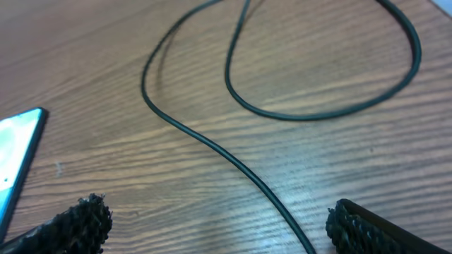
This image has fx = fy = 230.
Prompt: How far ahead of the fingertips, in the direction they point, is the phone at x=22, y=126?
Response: 7.0 inches

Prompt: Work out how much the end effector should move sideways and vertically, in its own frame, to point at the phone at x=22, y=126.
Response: Left 9.7 inches, down 1.8 inches

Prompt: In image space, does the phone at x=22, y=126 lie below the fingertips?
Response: No

